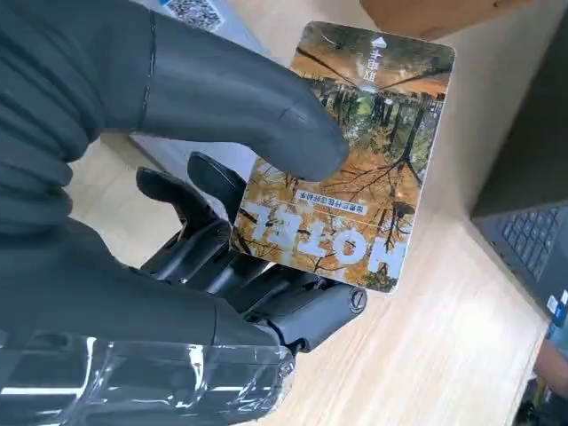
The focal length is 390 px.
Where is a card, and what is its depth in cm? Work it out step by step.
Pixel: (330, 226)
Edge pixels: (311, 271), (376, 32)
Apparent size = sqrt((376 - 311)^2 + (271 - 32)^2) = 248 px
Real size: about 8.1 cm
Depth = focal length * real size / apparent size = 390 * 8.1 / 248 = 12.7 cm
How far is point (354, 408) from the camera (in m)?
0.309
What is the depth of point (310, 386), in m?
0.278
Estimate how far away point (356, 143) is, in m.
0.122
